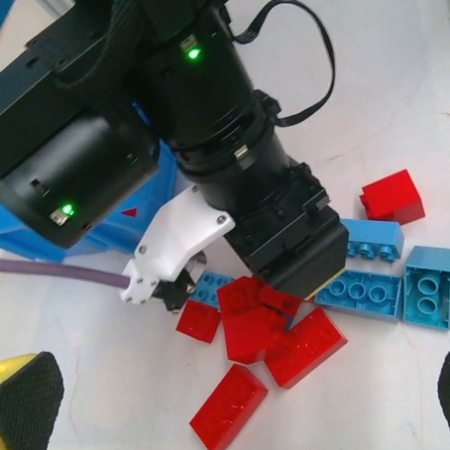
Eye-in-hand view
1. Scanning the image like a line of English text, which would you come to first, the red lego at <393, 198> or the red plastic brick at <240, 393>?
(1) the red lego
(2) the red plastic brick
(2) the red plastic brick
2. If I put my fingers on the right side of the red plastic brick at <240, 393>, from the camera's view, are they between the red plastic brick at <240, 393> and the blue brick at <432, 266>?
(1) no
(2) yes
(2) yes
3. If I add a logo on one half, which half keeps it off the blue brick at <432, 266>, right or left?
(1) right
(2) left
(2) left
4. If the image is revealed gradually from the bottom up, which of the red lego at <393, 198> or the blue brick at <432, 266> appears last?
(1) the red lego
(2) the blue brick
(1) the red lego
